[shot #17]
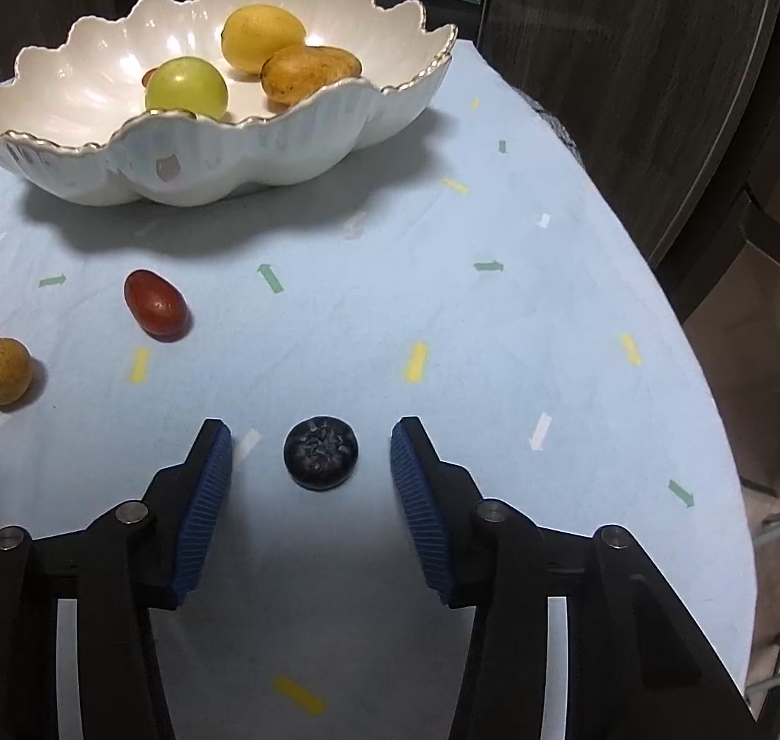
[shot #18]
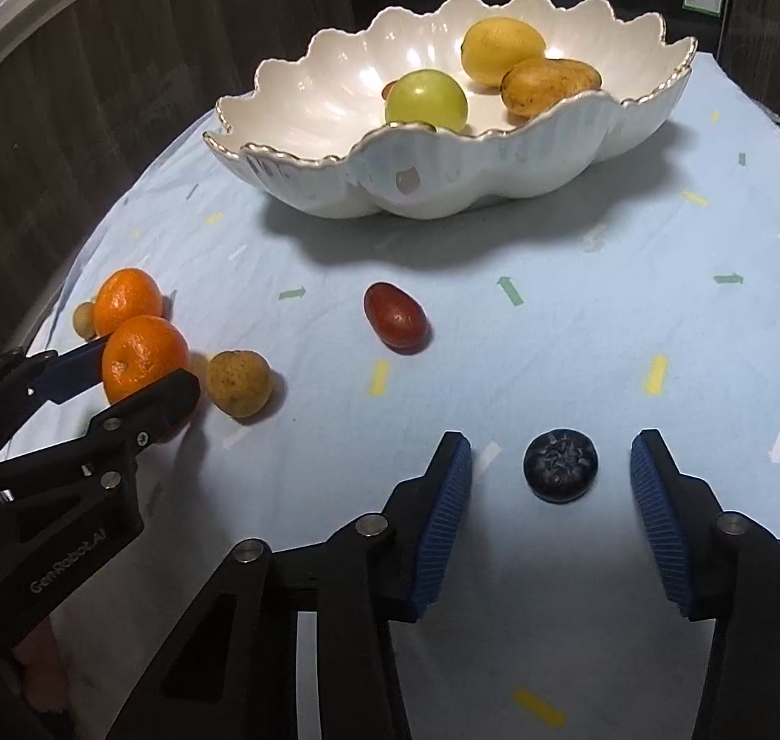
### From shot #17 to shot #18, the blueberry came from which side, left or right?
Left.

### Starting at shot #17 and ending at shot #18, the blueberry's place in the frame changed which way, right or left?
Right.

